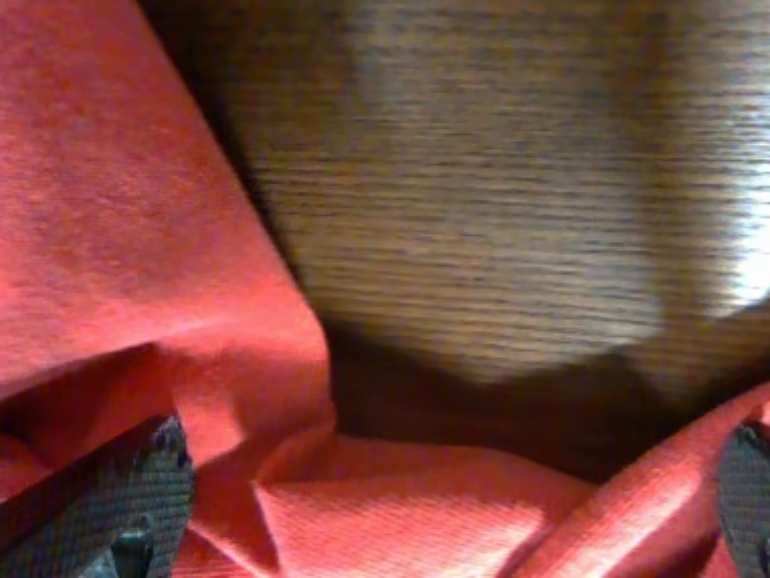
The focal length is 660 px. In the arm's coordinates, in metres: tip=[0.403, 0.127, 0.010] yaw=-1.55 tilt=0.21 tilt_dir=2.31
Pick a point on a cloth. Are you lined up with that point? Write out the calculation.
Cloth: pixel (59, 298)
Where the gripper would land: (471, 364)
Error right in the image: about -0.051 m
Error up in the image: about 0.025 m
Image right, in the arm's axes = (cos(yaw), sin(yaw)) = (cos(-1.55), sin(-1.55)) = (0.021, -1.000)
Image up, in the arm's axes = (-sin(yaw), cos(yaw)) = (1.000, 0.021)
Move = error right * image right + error up * image up = -0.051 * (0.021, -1.000) + 0.025 * (1.000, 0.021) = (0.024, 0.052) m
New position = tip + move = (0.403, 0.127) + (0.024, 0.052) = (0.427, 0.179) m
Length of the move = sqrt(0.024^2 + 0.052^2) = 0.057 m
Lined up (within 0.02 m)? 0.057 >= 0.02, so no
